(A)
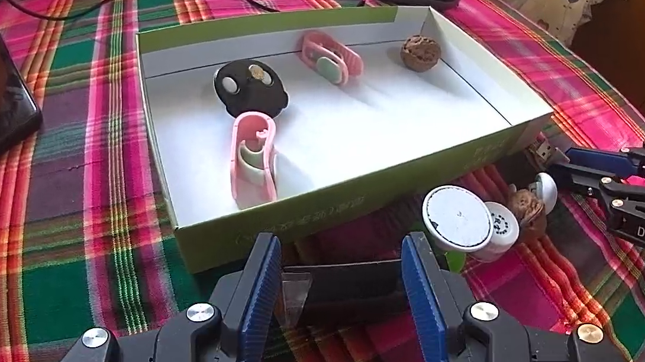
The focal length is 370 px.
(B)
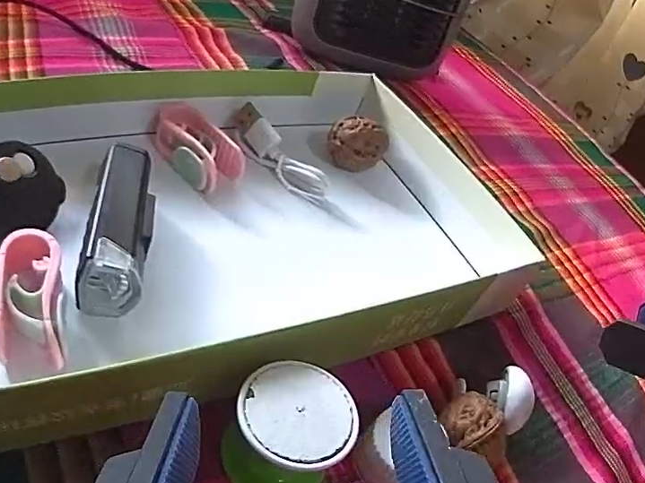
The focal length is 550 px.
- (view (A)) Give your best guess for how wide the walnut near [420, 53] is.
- 1.2 inches
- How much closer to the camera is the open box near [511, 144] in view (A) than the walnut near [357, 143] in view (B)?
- 1.9 inches
